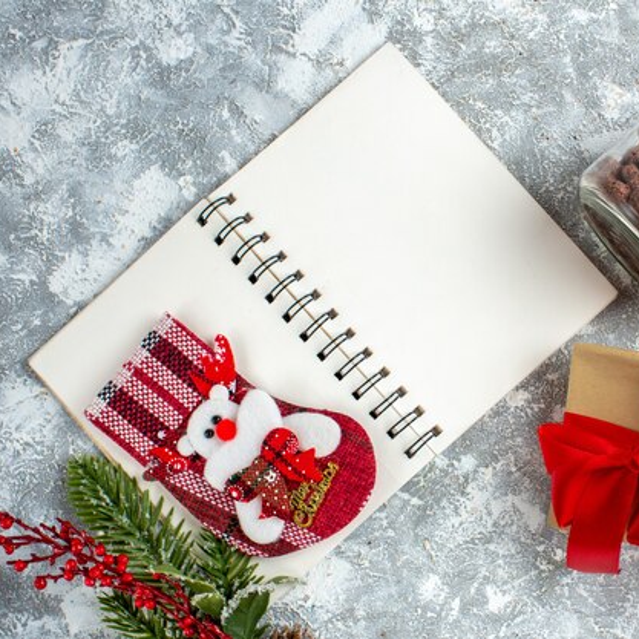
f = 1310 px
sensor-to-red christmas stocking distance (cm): 73
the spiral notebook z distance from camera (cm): 75
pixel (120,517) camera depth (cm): 72
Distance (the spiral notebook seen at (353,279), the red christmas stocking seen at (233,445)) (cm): 12
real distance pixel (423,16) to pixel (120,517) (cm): 33
